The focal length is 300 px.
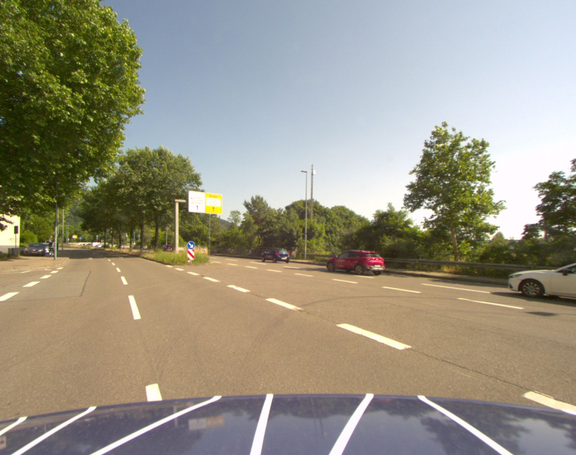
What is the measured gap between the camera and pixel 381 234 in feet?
86.1

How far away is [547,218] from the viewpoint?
1598cm

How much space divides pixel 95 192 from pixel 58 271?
41608mm

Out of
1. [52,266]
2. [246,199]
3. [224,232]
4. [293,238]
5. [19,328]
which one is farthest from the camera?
[224,232]

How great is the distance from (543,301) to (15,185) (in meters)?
25.9

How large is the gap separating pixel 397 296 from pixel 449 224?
18.0m

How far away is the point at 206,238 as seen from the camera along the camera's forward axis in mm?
65639

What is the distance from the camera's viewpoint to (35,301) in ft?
26.0

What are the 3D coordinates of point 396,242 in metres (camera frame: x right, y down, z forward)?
(8.58, 1.29, 24.27)

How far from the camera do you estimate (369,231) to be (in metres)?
27.4

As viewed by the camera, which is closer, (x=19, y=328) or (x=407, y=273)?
(x=19, y=328)

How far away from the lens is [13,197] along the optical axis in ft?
54.6

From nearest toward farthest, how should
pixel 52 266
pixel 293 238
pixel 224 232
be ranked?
pixel 52 266 < pixel 293 238 < pixel 224 232

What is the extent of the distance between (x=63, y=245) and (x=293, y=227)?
34709 millimetres

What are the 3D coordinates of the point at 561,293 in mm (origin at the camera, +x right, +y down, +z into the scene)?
(8704, 2143, 9907)

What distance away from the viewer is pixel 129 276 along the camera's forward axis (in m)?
14.1

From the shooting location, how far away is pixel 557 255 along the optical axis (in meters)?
15.7

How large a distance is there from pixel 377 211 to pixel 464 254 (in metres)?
8.05

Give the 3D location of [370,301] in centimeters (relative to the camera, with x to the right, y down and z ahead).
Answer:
(247, 225, 901)

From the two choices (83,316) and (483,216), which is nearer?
(83,316)

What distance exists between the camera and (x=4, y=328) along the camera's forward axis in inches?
210

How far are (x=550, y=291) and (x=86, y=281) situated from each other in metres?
17.6
